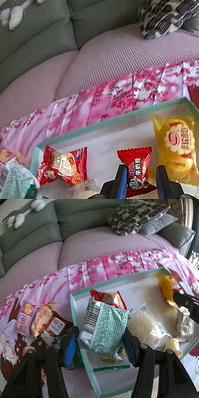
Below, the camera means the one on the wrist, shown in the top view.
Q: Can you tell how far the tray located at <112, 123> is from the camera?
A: 24.2 cm, roughly.
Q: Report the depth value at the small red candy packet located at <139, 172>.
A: Around 10.3 cm.
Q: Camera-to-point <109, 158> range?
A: 21.6 cm.
